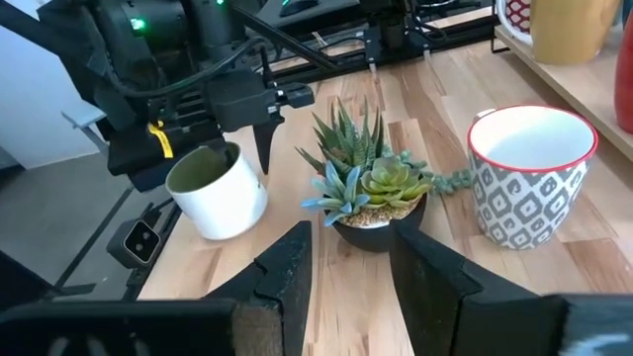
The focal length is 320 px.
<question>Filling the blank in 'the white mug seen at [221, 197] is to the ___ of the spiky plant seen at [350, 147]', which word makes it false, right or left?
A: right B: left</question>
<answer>A: right</answer>
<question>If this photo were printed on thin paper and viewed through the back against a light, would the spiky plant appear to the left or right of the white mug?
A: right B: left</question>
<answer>B: left</answer>
